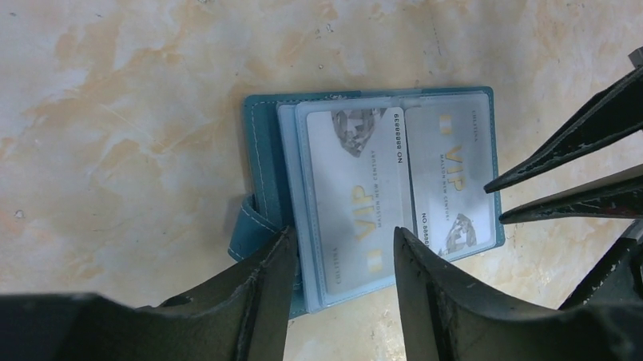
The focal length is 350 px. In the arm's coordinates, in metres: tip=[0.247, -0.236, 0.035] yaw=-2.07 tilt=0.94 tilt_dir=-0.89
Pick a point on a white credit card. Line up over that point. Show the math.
White credit card: at (356, 136)
Going straight down, the gripper lands at: (332, 232)
Gap right in the image ≈ 0.012 m
Gap up in the image ≈ 0.045 m
Image right, in the arm's axes = (cos(yaw), sin(yaw)) = (cos(-2.07), sin(-2.07)) = (-0.479, -0.878)
Image up, in the arm's axes = (-sin(yaw), cos(yaw)) = (0.878, -0.479)
Move = gap right · image right + gap up · image up = 0.012 · (-0.479, -0.878) + 0.045 · (0.878, -0.479) = (0.034, -0.032) m
New position = tip + move = (0.247, -0.236) + (0.034, -0.032) = (0.281, -0.268) m
Distance to move = √(0.034² + (-0.032)²) = 0.047 m
Already lined up (within 0.02 m)? 0.047 ≥ 0.02, so no
